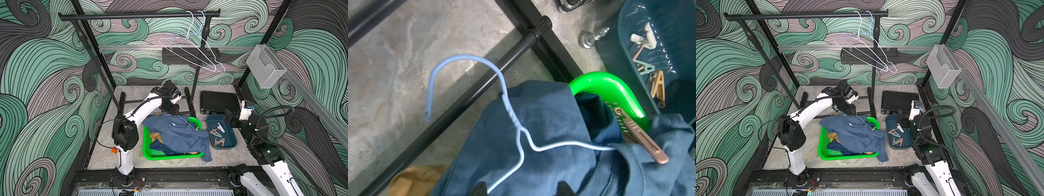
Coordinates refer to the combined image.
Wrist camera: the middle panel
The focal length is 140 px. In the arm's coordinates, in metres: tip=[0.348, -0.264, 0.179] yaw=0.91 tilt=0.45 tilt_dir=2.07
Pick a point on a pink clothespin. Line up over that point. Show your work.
Pink clothespin: at (645, 139)
Spot straight below the gripper: (514, 163)
Gap right in the picture ≈ 0.167 m
Gap up in the picture ≈ 0.007 m
Picture right, in the arm's axes = (cos(yaw), sin(yaw)) = (cos(0.91), sin(0.91)) = (0.614, 0.790)
Picture up, in the arm's axes = (-sin(yaw), cos(yaw)) = (-0.790, 0.614)
Move = gap right × picture right + gap up × picture up = 0.167 × (0.614, 0.790) + 0.007 × (-0.790, 0.614) = (0.097, 0.136) m
Target = tip + move = (0.348, -0.264) + (0.097, 0.136) = (0.445, -0.128) m
Distance to move = √(0.097² + 0.136²) = 0.167 m
Already lined up (within 0.02 m)? 0.167 ≥ 0.02, so no
